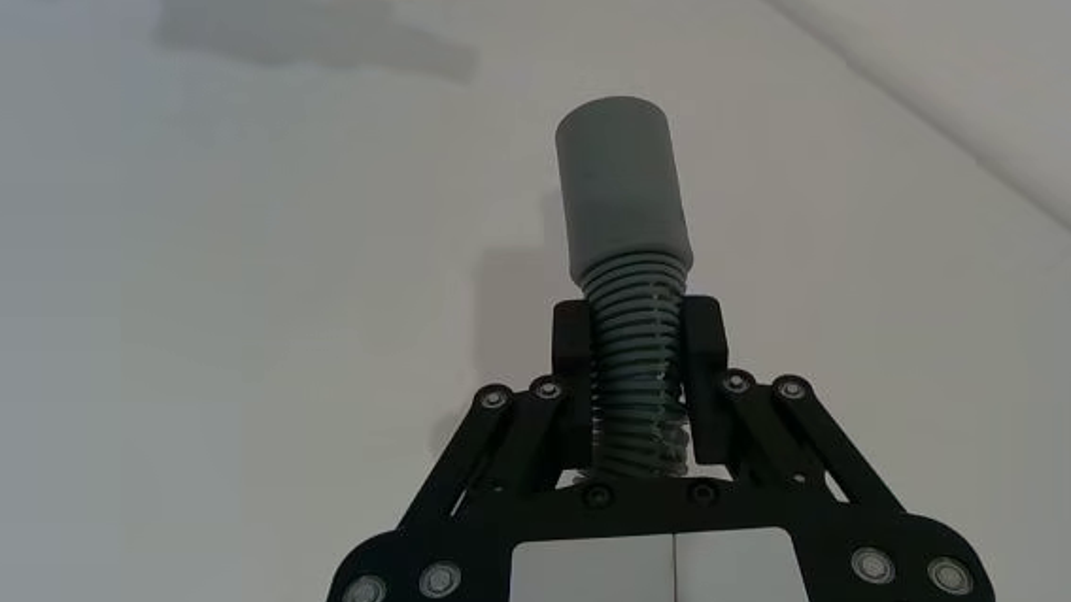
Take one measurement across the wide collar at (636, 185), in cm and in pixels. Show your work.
Physical span ≈ 2.7 cm
Opposite edges: (563, 194), (677, 180)
Apparent span = √((677 - 563)² + (194 - 180)²) = 115 px
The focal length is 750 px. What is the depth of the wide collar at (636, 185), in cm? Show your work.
Depth = focal length · physical span / apparent span = 750 · 2.7 / 115 = 17.6 cm
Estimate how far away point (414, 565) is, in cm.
10.7
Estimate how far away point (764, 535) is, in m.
0.109
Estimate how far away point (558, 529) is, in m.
0.112
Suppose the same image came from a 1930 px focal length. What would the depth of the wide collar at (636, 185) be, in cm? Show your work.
Depth = focal length · physical span / apparent span = 1930 · 2.7 / 115 = 45.3 cm
